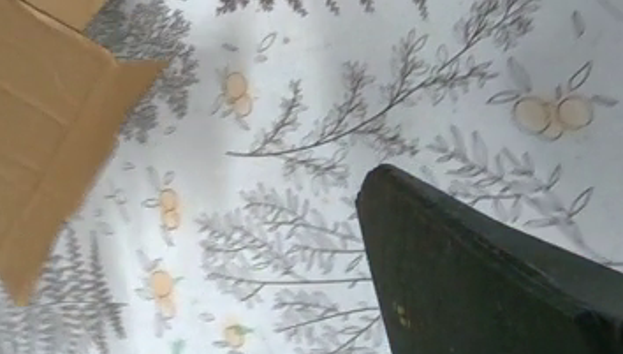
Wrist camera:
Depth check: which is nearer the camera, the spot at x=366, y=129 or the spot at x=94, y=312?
spot at x=366, y=129
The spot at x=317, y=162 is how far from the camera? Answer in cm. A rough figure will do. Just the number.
26
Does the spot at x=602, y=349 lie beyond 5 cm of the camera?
yes
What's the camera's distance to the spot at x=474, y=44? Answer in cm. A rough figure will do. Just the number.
22
